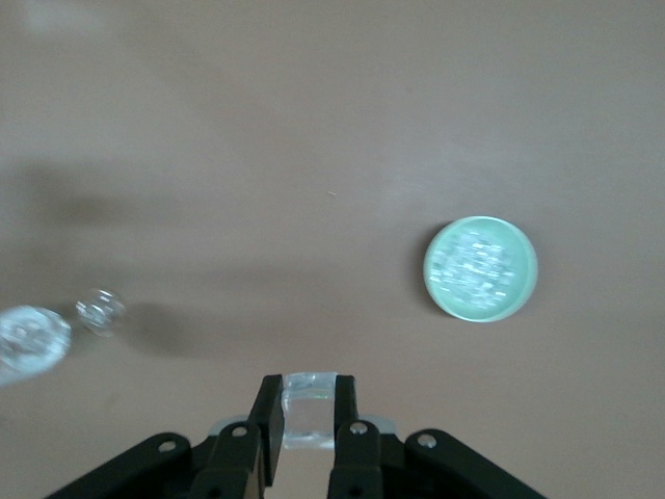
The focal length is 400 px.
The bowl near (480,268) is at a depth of 537 millimeters.
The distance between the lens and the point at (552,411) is 569 millimeters.
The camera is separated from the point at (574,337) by 559 millimeters.
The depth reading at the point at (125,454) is 106 millimeters.
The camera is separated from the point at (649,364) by 556 millimeters.
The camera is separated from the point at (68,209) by 590 millimeters.
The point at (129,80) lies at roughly 569 millimeters from the camera.
